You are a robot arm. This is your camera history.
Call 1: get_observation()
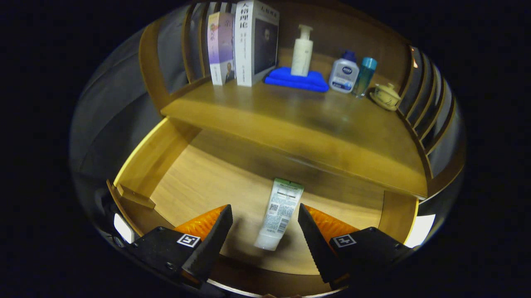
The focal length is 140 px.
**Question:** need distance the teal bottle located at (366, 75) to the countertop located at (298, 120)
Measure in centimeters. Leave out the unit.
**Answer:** 24.0

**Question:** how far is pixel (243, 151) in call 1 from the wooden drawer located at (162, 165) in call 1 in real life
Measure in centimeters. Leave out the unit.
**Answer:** 18.2

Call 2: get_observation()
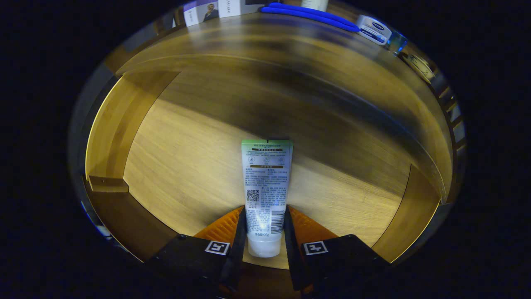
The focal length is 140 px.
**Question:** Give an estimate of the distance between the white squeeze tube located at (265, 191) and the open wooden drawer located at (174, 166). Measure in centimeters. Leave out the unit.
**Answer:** 12.1

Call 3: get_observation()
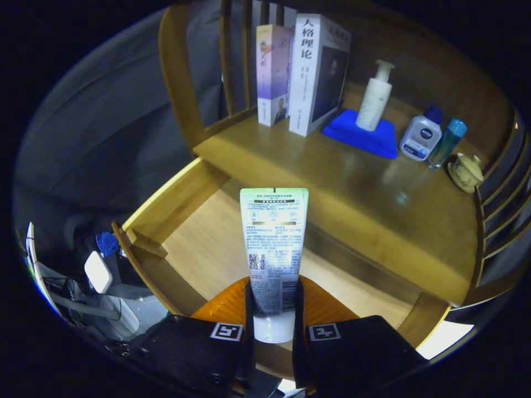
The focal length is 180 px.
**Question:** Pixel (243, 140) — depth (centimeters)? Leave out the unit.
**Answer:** 24.1

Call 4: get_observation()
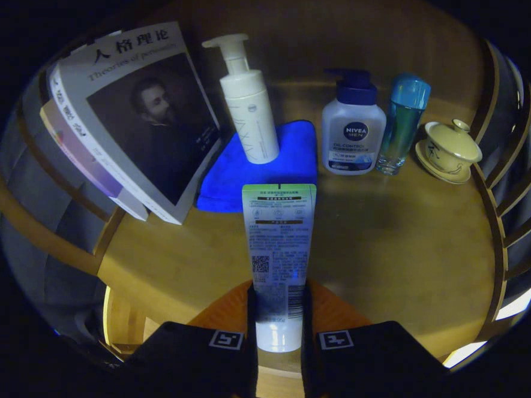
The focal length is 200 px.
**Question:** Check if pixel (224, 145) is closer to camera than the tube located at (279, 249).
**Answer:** No.

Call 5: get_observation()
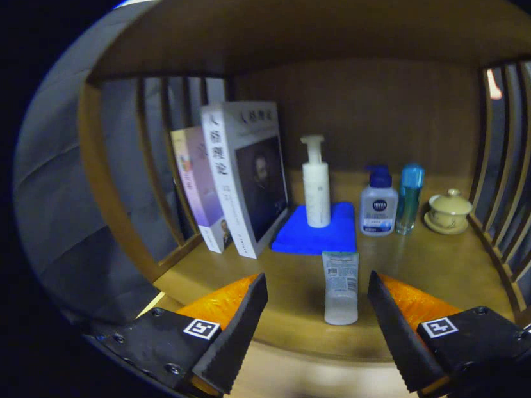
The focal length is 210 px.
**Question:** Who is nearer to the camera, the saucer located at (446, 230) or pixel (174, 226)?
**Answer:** saucer located at (446, 230)

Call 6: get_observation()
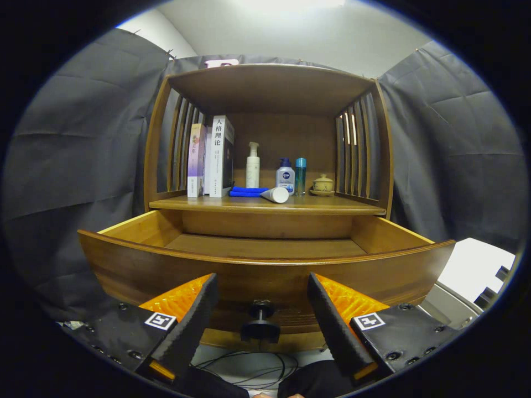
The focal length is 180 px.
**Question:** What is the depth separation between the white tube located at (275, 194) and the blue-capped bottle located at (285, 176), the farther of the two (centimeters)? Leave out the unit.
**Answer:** 16.1

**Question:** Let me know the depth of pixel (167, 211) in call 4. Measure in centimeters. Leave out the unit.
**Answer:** 20.1

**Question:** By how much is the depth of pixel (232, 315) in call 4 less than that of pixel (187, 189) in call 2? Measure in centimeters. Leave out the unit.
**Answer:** 5.7

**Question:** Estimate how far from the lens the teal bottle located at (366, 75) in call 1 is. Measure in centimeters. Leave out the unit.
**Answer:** 19.3

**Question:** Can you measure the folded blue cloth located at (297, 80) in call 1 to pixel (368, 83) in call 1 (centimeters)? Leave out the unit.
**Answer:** 17.9

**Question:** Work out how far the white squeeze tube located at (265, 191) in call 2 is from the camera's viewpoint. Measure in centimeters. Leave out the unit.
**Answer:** 13.2

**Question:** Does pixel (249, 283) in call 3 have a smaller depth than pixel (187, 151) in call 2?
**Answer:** Yes.

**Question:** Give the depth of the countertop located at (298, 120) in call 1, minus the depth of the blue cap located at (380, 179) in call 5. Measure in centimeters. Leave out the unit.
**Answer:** -5.4

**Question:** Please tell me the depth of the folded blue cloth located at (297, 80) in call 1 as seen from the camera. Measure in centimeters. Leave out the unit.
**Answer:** 23.5

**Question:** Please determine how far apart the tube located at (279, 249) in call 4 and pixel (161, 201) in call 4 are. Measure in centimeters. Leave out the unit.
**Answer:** 15.2

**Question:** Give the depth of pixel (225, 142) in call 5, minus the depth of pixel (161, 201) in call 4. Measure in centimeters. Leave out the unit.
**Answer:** 6.1

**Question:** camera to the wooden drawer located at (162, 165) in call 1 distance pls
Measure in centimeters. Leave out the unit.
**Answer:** 22.1

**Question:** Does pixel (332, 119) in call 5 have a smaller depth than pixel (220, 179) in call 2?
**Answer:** No.

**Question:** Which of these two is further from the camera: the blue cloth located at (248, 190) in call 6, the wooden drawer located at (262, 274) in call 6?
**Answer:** blue cloth

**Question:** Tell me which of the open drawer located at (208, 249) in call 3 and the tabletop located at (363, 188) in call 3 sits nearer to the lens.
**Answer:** tabletop

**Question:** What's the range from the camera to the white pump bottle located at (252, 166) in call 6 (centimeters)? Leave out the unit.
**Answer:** 56.4

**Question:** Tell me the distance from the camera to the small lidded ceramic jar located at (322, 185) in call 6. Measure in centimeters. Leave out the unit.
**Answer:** 57.9

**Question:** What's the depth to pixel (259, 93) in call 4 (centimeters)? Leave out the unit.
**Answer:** 16.8

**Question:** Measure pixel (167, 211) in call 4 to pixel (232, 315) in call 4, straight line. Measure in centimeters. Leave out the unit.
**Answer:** 15.8

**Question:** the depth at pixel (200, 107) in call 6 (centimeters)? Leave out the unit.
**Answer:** 55.0

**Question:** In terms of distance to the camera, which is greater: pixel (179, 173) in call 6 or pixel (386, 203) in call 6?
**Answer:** pixel (179, 173) in call 6

